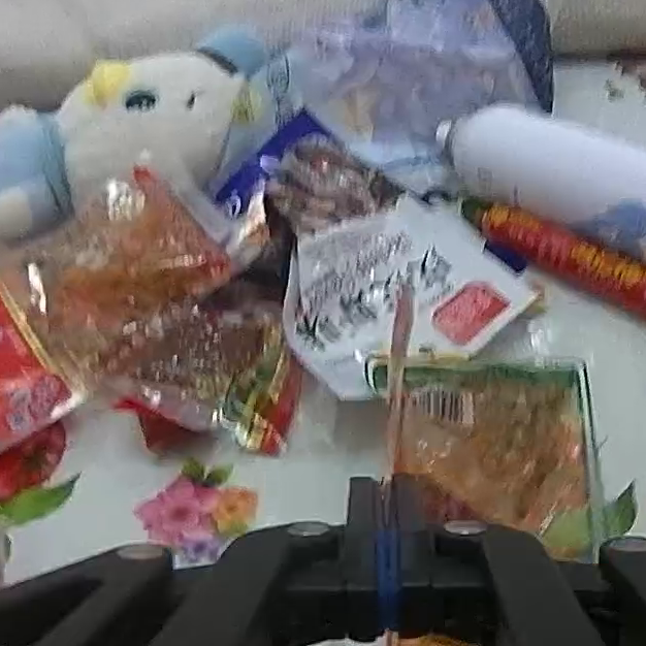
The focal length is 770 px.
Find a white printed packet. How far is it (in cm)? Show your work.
Location: (352, 270)
Endpoints: (287, 339), (486, 253)
Size in the image = √((486 - 287)² + (339 - 253)²) = 217 px
Actual size ≈ 10.8 cm
Distance from the camera = focal length · actual size / size in the image = 770 · 10.8 / 217 = 38.3 cm
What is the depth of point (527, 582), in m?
0.08
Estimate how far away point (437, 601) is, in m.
0.10
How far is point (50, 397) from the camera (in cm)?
36.6
